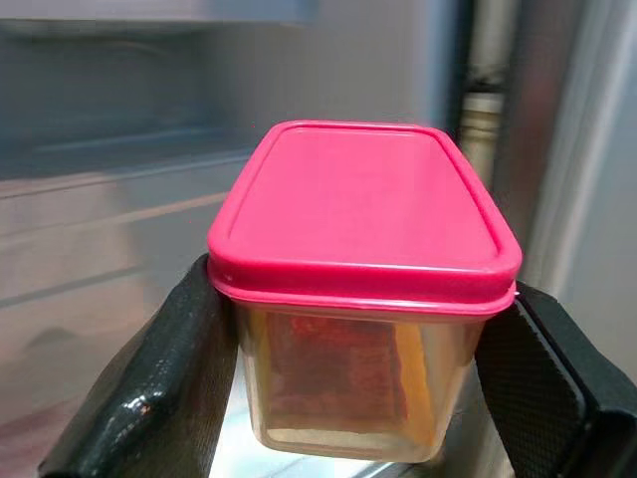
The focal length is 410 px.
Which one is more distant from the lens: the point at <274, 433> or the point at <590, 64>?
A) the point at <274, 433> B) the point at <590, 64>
B
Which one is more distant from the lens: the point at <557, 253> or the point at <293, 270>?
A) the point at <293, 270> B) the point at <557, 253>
B
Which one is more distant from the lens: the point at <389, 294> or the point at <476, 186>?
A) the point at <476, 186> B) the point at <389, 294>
A
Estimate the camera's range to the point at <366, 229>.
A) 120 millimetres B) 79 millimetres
B
